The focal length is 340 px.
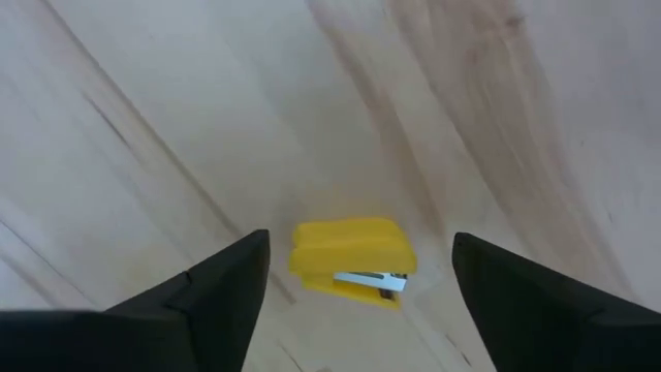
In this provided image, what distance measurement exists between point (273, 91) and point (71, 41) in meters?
0.056

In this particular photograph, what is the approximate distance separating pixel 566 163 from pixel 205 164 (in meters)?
0.113

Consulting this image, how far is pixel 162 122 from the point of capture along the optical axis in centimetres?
9.7

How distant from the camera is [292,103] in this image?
0.319ft

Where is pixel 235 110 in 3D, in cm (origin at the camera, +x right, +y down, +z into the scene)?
(-2.7, -2.3, 9.7)

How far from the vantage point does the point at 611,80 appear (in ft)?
0.323

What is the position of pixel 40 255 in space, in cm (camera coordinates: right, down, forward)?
(-9.4, 2.2, 10.8)

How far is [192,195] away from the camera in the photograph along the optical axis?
10.4 cm

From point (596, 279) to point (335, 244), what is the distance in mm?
97

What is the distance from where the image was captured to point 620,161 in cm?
10.6

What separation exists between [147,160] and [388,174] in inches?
2.89

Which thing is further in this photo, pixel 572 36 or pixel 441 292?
pixel 441 292

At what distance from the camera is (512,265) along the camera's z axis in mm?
80

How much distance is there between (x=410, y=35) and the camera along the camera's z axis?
0.093m

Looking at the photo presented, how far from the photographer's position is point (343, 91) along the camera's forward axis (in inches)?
3.80

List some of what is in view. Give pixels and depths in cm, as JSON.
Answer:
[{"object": "small yellow stapler", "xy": [351, 253], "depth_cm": 9.6}]

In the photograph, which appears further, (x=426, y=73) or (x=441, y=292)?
(x=441, y=292)
